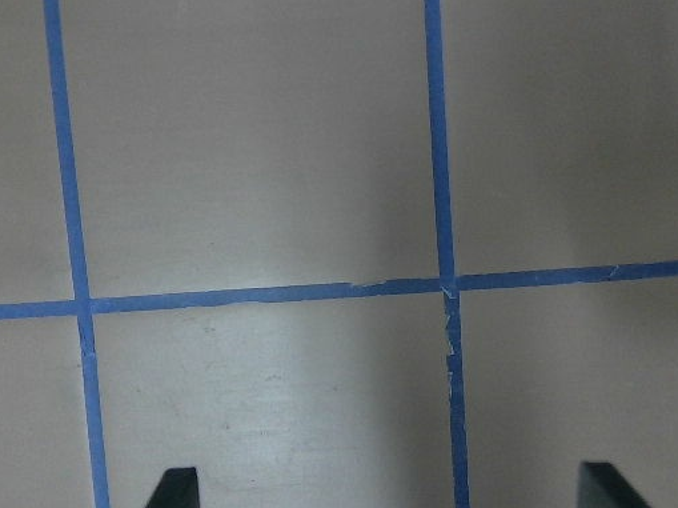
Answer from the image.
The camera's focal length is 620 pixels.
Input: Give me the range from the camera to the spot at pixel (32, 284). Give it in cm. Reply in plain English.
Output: The camera is separated from the spot at pixel (32, 284) by 40.5 cm.
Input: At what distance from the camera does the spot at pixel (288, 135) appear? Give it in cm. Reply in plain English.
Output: Along the camera's viewing axis, the spot at pixel (288, 135) is 39.3 cm out.
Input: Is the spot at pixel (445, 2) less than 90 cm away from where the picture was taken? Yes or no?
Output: yes
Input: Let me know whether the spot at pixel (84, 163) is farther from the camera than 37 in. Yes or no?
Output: no
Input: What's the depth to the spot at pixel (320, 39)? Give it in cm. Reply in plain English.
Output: The estimated depth of the spot at pixel (320, 39) from the camera is 38.8 cm.
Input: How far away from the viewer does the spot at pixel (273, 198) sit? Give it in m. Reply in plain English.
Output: From the lens, the spot at pixel (273, 198) is about 0.397 m away.
